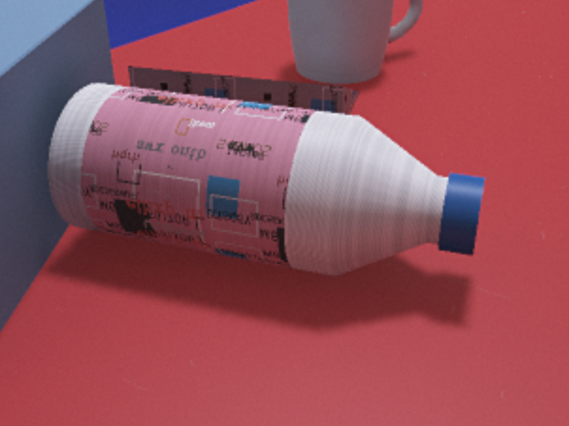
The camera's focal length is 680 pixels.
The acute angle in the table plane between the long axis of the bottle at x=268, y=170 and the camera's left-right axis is 18°.
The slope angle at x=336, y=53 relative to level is 82°.
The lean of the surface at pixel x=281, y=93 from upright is 0°.
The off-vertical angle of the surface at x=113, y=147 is 39°.
